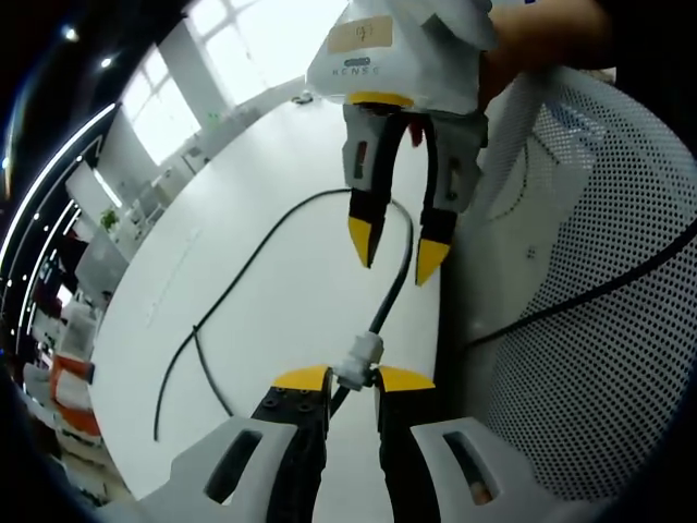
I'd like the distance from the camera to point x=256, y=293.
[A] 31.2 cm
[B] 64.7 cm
A
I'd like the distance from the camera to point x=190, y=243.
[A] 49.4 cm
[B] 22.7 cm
A
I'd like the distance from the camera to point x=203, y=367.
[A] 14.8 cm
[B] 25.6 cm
B
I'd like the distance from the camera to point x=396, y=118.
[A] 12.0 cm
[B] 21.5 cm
A
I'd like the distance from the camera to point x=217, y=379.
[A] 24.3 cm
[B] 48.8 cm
A
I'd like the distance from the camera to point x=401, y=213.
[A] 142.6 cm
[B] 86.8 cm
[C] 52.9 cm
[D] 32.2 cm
D
